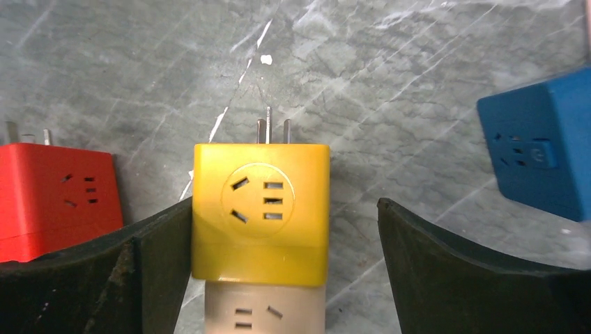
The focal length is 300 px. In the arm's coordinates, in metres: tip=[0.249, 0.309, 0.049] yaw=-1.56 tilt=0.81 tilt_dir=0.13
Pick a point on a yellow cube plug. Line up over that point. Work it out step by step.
Yellow cube plug: at (259, 181)
Where the gripper would land: (289, 203)
Gap right in the image ≈ -0.009 m
Gap up in the image ≈ 0.013 m
Image right, in the arm's axes = (cos(yaw), sin(yaw)) = (cos(-1.56), sin(-1.56)) = (0.011, -1.000)
Image up, in the arm's axes = (-sin(yaw), cos(yaw)) = (1.000, 0.011)
Move = gap right × image right + gap up × image up = -0.009 × (0.011, -1.000) + 0.013 × (1.000, 0.011) = (0.013, 0.009) m
New position = tip + move = (0.249, 0.309) + (0.013, 0.009) = (0.262, 0.318) m
Distance to move = √(0.013² + 0.009²) = 0.016 m
Lined up to begin with (within 0.02 m)? 0.016 < 0.02, so yes
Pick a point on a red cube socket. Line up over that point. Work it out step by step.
Red cube socket: at (60, 205)
Where the gripper would land: (289, 203)
Gap right in the image ≈ -0.115 m
Gap up in the image ≈ -0.003 m
Image right, in the arm's axes = (cos(yaw), sin(yaw)) = (cos(-1.56), sin(-1.56)) = (0.011, -1.000)
Image up, in the arm's axes = (-sin(yaw), cos(yaw)) = (1.000, 0.011)
Move = gap right × image right + gap up × image up = -0.115 × (0.011, -1.000) + (-0.003) × (1.000, 0.011) = (-0.004, 0.115) m
New position = tip + move = (0.249, 0.309) + (-0.004, 0.115) = (0.245, 0.424) m
Distance to move = √((-0.004)² + 0.115²) = 0.115 m
Lined up to begin with (within 0.02 m)? 0.115 ≥ 0.02, so no
